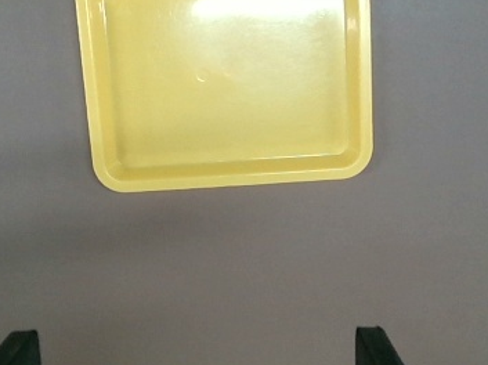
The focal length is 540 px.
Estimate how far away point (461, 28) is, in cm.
63.1
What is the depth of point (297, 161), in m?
0.655
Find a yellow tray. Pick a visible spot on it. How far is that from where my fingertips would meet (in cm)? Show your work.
Where the fingertips would meet: at (199, 338), depth ≈ 16.4 cm
Yellow tray: at (228, 72), depth ≈ 64.3 cm
Ahead = object depth - fingertip depth = 64.3 - 16.4 = 47.9 cm
Right of the fingertips ≈ 0.4 cm
Down from the fingertips ≈ -14.4 cm
Straight-line distance = sqrt(ahead^2 + right^2 + down^2) = sqrt(47.9^2 + 0.4^2 + (-14.4)^2) = 50.0 cm
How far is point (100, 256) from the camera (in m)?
0.683
